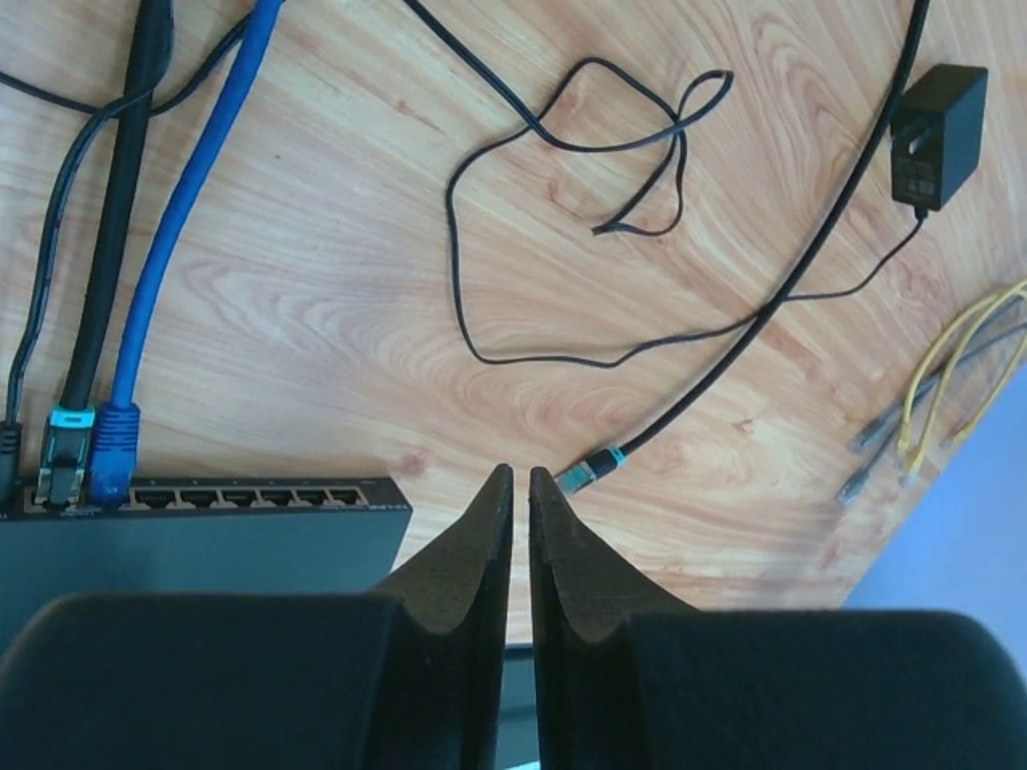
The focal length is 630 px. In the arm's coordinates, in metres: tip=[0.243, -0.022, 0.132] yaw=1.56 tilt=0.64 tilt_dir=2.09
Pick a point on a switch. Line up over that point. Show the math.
Switch: pixel (193, 546)
Where the gripper would land: (344, 295)
Gap right in the image ≈ -0.075 m
Gap up in the image ≈ -0.073 m
Image right, in the arm's axes = (cos(yaw), sin(yaw)) = (cos(1.56), sin(1.56)) = (0.011, 1.000)
Image up, in the arm's axes = (-sin(yaw), cos(yaw)) = (-1.000, 0.011)
Move = gap right × image right + gap up × image up = -0.075 × (0.011, 1.000) + (-0.073) × (-1.000, 0.011) = (0.072, -0.076) m
Goal = tip + move = (0.243, -0.022) + (0.072, -0.076) = (0.315, -0.098) m
Distance to move = √(0.072² + (-0.076)²) = 0.105 m
Lined up already (within 0.02 m)? 0.105 ≥ 0.02, so no
